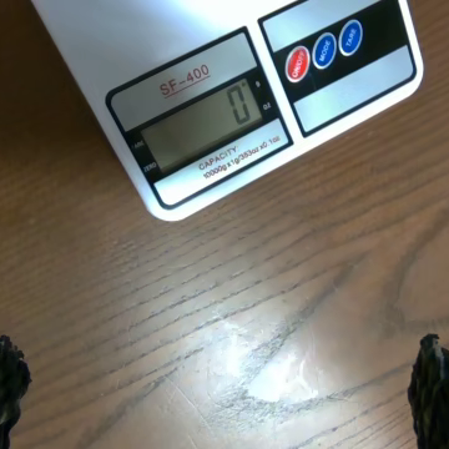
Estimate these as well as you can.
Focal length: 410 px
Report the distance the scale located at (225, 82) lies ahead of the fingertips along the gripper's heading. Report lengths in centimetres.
approximately 11.3 cm
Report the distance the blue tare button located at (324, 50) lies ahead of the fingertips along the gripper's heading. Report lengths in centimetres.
approximately 12.8 cm
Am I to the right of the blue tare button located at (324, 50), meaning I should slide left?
no
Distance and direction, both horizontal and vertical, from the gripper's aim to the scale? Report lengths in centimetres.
right: 0.2 cm, up: 5.0 cm
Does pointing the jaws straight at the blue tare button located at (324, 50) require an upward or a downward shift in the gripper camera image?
up
